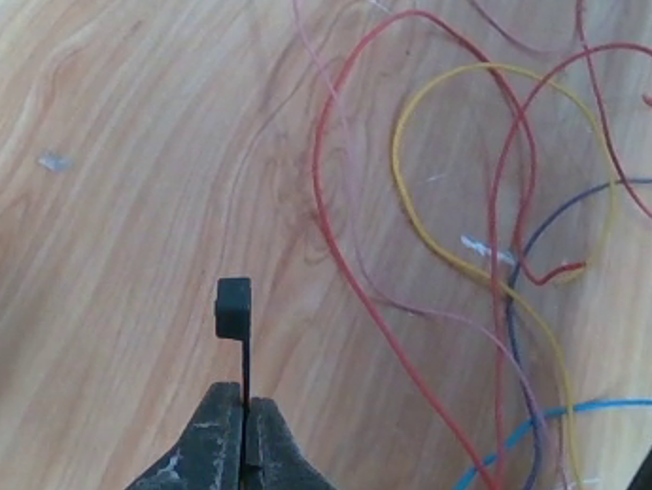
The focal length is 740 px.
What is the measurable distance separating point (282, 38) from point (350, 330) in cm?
10.5

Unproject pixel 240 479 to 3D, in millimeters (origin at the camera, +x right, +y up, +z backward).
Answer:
(-11, -32, -97)

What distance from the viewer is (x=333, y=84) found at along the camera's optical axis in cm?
27.1

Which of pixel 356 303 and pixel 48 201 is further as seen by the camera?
pixel 356 303

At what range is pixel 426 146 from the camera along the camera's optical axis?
11.22 inches

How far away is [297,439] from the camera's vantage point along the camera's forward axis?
0.711 ft

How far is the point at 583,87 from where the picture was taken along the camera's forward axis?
35.1cm

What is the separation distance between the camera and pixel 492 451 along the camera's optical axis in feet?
0.836

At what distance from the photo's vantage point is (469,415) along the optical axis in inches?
10.04

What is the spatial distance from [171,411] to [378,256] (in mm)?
93

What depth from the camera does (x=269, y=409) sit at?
0.426ft

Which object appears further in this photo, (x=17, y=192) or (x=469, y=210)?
(x=469, y=210)

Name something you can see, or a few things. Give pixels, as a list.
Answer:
- zip tie [229,311]

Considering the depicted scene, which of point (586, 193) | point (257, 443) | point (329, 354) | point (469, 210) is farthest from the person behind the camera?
point (586, 193)

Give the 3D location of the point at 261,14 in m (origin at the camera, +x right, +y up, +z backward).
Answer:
(-0.023, 0.080, -0.264)

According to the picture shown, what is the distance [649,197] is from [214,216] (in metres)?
0.218

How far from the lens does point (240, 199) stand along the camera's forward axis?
23.4 centimetres

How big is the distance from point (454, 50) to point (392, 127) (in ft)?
0.180
